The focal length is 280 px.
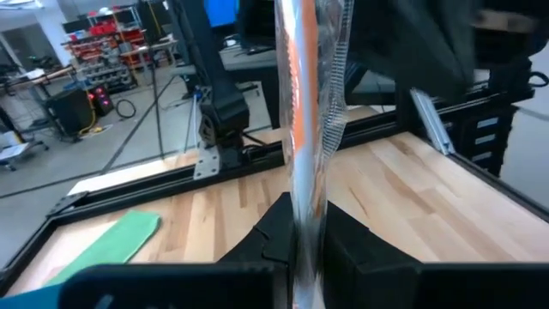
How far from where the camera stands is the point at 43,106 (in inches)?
137.57

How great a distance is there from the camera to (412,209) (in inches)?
15.16

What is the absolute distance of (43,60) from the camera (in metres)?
4.140

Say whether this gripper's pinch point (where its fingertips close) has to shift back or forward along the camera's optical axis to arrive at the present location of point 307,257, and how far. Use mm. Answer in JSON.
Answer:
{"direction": "back", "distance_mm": 28}

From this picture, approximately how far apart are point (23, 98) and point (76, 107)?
0.633 meters

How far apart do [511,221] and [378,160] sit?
0.207 meters

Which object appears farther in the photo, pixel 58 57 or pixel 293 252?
pixel 58 57

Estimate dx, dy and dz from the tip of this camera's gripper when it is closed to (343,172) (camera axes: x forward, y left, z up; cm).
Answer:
(38.2, -10.8, -0.9)

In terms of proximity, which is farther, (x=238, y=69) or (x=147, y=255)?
(x=238, y=69)

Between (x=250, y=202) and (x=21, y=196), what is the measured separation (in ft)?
10.647

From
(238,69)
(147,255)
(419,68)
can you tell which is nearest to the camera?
(419,68)

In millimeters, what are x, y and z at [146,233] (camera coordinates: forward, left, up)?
(455, 215, -127)

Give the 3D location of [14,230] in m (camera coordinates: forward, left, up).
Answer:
(2.147, 2.050, -0.572)

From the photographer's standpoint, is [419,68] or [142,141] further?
[142,141]

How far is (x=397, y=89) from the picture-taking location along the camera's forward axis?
21.39 inches

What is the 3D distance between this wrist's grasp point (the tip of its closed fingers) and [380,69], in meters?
0.085

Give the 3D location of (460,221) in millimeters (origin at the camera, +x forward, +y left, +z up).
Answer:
(351, -234, -82)

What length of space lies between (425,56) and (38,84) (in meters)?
4.868

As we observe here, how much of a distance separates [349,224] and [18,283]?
0.562m

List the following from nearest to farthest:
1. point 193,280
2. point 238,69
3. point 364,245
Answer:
point 193,280, point 364,245, point 238,69

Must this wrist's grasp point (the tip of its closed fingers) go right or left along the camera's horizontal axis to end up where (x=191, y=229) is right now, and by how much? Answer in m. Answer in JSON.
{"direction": "left", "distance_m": 0.147}

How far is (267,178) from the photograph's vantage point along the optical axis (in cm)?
52.6

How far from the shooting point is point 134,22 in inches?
181.53

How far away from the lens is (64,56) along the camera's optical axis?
430.1 cm

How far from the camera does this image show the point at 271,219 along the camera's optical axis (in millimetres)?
82

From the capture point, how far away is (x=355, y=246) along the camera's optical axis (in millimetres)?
65

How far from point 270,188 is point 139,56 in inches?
206.36
